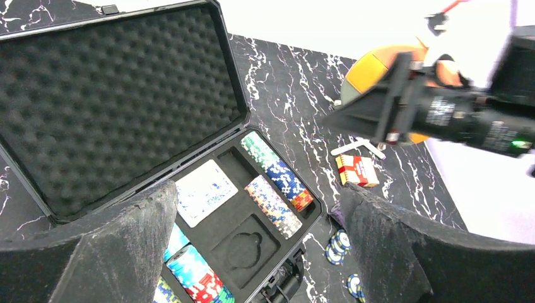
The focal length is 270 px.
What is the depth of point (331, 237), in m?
0.524
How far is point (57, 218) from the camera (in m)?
0.311
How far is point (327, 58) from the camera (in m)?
0.803
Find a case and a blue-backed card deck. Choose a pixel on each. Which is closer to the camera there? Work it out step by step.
Case: at (123, 103), depth ≈ 36.3 cm
Blue-backed card deck: at (207, 189), depth ≈ 40.3 cm
Depths: 36.3 < 40.3
Closer to the camera: case
